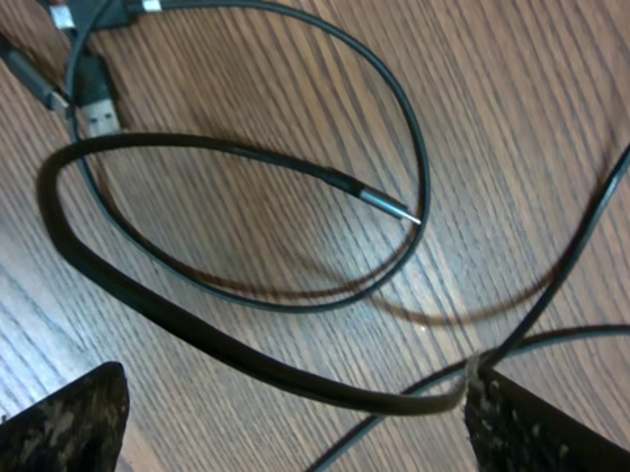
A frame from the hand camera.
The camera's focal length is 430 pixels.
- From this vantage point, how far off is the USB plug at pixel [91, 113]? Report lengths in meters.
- about 0.166 meters
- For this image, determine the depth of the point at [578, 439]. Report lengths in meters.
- about 0.064 meters
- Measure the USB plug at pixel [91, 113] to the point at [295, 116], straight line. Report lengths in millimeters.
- about 82 millimeters
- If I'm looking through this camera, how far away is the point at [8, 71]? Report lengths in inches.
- about 6.5 inches
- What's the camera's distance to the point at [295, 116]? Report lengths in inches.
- about 7.1 inches
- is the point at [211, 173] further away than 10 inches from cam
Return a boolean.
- false
